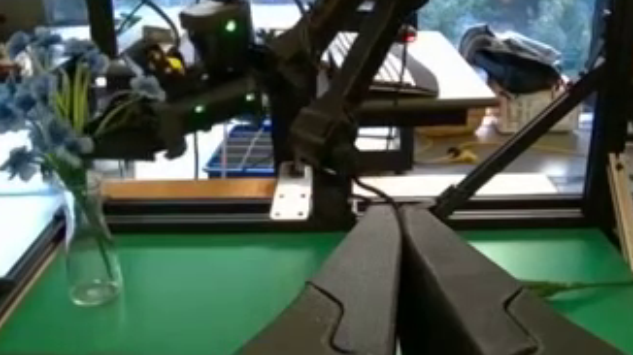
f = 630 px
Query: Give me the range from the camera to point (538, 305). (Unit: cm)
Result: 6.8 cm
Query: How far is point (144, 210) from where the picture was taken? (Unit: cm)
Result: 89.0 cm
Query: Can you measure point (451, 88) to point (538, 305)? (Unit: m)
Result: 1.173 m
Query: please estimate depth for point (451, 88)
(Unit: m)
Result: 1.202 m
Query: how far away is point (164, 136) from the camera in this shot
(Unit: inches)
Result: 24.1 in
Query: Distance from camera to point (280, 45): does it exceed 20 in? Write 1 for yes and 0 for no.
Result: 1
